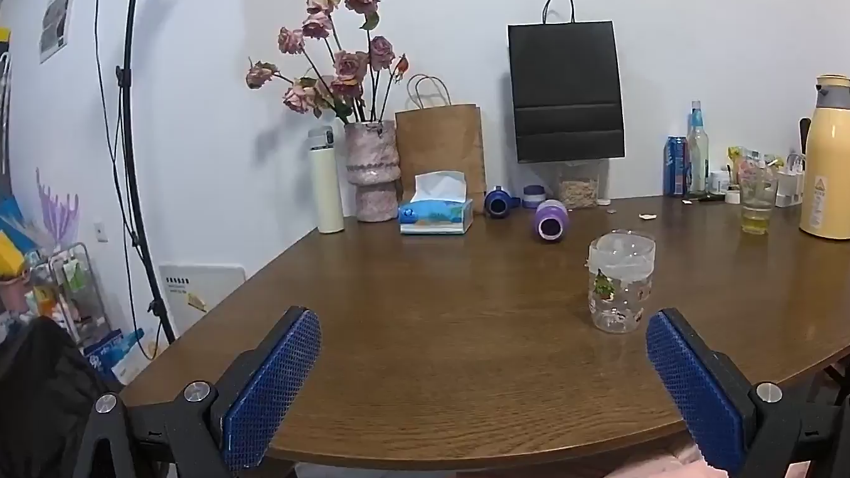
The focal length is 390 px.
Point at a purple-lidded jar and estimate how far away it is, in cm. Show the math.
Position in the image: (552, 215)
Edge pixels: (550, 199), (550, 241)
Span in pixels = 241 - 199 = 42 px
Physical span ≈ 7.3 cm
Distance from the camera = focal length * physical span / span in pixels = 390 * 7.3 / 42 = 67.8 cm
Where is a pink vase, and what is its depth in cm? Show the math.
Position in the image: (371, 150)
Edge pixels: (347, 173), (400, 170)
Span in pixels = sqrt((400 - 347)^2 + (173 - 170)^2) = 53 px
Physical span ≈ 12.7 cm
Distance from the camera = focal length * physical span / span in pixels = 390 * 12.7 / 53 = 93.5 cm
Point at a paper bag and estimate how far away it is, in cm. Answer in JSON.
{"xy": [438, 138], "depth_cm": 91.3}
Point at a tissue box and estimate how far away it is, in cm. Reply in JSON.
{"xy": [416, 215], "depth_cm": 75.7}
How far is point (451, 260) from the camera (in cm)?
61.5
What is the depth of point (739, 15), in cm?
91.4
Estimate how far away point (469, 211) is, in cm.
81.0
